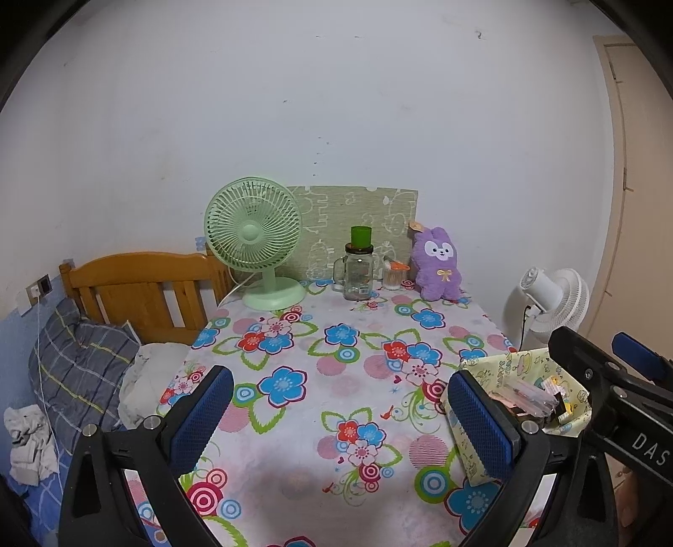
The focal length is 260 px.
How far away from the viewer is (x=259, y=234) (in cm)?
50.4

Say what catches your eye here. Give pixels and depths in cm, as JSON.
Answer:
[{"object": "wooden headboard", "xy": [143, 290], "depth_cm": 74.5}, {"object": "green desk fan", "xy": [257, 242], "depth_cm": 51.0}, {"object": "purple plush bunny", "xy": [438, 264], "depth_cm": 66.9}, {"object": "small container", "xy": [393, 276], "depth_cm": 72.3}, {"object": "flowered table", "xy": [320, 421], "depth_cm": 34.7}]

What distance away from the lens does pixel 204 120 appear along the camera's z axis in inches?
21.86

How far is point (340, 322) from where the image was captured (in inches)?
23.16

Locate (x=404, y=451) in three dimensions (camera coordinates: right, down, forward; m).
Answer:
(0.089, 0.213, 0.297)

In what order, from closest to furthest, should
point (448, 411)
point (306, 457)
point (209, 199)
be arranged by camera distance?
point (306, 457)
point (448, 411)
point (209, 199)

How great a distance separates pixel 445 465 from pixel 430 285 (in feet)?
1.59

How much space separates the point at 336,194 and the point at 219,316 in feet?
1.50

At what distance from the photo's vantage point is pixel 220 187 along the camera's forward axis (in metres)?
0.66

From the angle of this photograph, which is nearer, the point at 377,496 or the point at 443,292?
the point at 377,496

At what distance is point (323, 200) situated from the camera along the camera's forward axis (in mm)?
702

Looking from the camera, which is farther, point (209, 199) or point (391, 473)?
point (209, 199)

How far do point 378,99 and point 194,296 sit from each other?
83.7cm

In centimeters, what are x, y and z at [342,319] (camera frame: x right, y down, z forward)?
(0.8, 5.8, 60.1)

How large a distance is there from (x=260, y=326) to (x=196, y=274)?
1.152 ft

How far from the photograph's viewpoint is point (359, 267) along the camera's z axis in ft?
2.12

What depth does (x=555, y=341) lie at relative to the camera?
0.10m

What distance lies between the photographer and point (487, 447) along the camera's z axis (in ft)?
0.23
